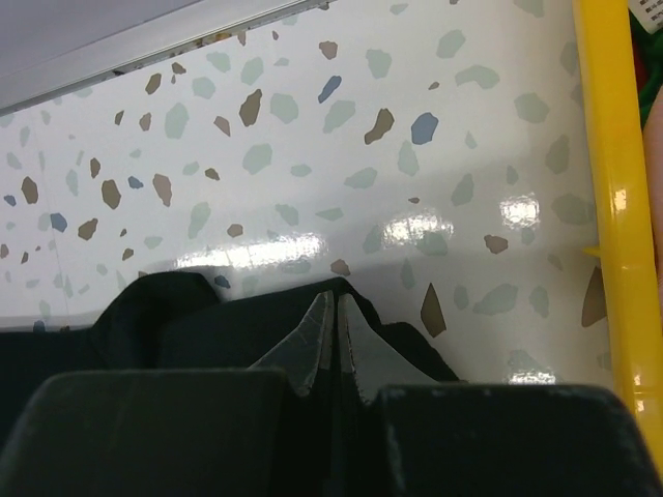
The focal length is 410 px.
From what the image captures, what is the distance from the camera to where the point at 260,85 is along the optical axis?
0.724 feet

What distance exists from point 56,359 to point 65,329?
0.86 inches

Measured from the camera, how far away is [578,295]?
7.30 inches

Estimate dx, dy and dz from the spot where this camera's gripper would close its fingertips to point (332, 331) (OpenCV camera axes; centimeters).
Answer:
(-0.1, 0.3, -4.0)

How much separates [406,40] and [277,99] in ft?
0.24

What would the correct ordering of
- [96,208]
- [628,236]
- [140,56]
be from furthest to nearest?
[96,208] → [140,56] → [628,236]

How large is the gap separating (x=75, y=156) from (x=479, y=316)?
26.6 centimetres

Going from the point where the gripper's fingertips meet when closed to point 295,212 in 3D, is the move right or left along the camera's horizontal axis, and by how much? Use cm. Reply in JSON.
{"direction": "left", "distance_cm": 2.3}

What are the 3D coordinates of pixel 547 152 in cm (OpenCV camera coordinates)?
(9.4, -4.6, 18.4)

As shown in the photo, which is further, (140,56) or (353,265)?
(140,56)

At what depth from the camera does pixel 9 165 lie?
28.0 centimetres

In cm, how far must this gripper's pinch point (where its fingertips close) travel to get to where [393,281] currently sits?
6.7

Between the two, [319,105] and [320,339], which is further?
[319,105]

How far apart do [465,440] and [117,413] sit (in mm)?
27

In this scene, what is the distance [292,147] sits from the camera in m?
0.22

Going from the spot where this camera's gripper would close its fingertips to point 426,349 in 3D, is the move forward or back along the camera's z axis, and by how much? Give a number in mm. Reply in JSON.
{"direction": "forward", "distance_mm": 58}

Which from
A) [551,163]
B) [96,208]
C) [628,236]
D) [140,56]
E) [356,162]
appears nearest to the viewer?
[628,236]

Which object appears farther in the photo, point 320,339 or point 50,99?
point 50,99

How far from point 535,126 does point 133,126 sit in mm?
225

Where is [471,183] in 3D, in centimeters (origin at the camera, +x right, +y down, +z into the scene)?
(6.3, -3.4, 19.4)

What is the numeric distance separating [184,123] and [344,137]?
0.10m

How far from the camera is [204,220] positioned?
0.783 ft

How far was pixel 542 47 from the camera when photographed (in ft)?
0.59

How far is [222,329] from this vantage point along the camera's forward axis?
0.756 ft

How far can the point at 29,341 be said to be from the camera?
0.939ft

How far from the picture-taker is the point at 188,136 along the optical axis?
0.776 feet

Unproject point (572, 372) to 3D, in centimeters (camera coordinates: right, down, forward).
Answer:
(10.9, 5.5, 18.9)
